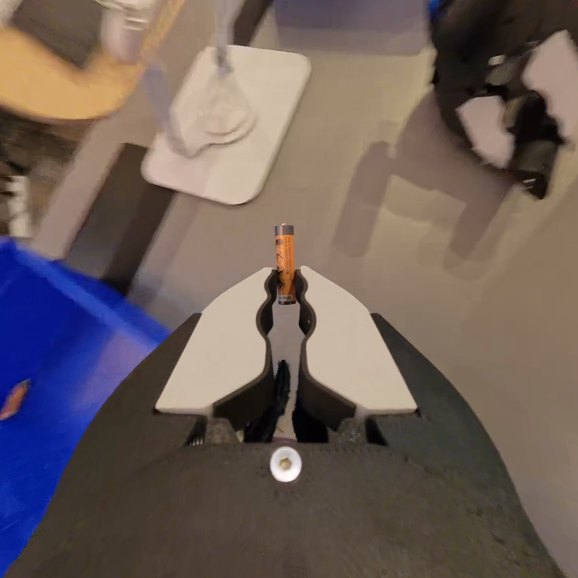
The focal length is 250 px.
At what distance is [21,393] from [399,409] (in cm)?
42.4

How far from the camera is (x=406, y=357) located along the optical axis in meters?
0.08

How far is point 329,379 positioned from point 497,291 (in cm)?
27.3

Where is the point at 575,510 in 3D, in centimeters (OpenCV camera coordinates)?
(24.2, 18.8, 21.3)

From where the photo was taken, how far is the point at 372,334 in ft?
0.28

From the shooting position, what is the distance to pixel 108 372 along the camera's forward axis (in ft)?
0.96

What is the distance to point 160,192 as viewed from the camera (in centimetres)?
33.8

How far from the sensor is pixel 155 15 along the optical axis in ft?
0.53

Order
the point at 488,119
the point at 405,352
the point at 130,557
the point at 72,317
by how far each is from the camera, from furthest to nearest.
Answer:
the point at 72,317 > the point at 488,119 > the point at 405,352 > the point at 130,557

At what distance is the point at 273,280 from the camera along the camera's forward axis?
117 mm

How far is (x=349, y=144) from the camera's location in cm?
31.2

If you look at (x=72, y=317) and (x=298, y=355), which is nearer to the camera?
(x=298, y=355)

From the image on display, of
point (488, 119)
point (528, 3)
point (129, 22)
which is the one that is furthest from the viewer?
point (488, 119)

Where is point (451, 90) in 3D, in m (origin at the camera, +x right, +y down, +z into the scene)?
(0.154, -0.186, 0.242)

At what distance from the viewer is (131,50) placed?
6.35 inches

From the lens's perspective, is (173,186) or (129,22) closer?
(129,22)

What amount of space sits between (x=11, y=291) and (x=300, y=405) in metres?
0.31

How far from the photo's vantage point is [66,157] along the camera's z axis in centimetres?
137.6

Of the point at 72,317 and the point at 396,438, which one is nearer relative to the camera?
the point at 396,438

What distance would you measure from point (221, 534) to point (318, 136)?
0.37 m

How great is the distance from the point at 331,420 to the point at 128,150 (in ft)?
1.45

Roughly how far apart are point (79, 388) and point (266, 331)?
0.32m

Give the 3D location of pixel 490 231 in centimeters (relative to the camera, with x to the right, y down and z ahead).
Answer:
(21.2, -6.0, 26.8)
